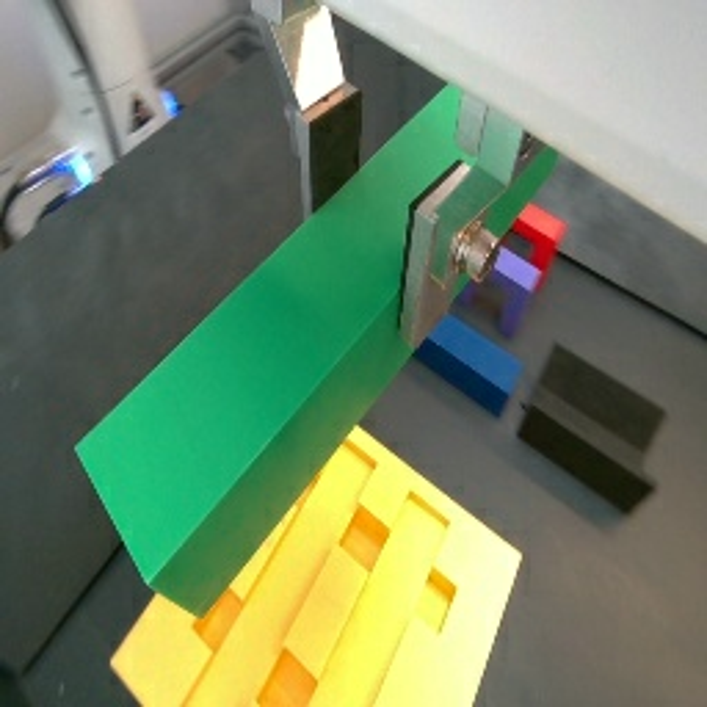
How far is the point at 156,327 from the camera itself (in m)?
0.424

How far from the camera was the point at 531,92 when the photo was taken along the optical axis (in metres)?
0.063

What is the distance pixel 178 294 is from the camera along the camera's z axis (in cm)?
43.9

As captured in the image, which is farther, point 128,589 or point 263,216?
point 263,216

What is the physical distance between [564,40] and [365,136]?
0.591m

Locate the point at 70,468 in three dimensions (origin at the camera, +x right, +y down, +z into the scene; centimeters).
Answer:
(-24.0, 7.3, 37.5)

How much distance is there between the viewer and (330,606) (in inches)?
13.12

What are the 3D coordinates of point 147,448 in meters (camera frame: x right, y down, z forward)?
(-0.054, 0.019, 0.119)

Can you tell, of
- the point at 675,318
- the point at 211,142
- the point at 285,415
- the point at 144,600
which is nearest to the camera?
the point at 285,415

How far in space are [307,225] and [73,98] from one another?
50.7 centimetres

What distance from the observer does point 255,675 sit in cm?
32.0

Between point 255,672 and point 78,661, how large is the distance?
0.535 ft

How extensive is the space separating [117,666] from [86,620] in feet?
0.290

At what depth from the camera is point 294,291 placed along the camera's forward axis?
0.143 metres

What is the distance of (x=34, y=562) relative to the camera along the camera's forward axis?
1.172 feet

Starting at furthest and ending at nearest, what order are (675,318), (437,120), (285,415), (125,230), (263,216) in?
1. (675,318)
2. (263,216)
3. (125,230)
4. (437,120)
5. (285,415)

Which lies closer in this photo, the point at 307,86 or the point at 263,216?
the point at 307,86

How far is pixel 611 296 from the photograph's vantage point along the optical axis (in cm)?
55.6

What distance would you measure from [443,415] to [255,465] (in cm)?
37.9

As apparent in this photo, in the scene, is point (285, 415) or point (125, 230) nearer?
point (285, 415)

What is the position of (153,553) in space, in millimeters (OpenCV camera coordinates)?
(-48, 37, 107)

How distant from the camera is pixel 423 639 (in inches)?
12.71

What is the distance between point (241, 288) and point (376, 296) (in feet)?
0.146
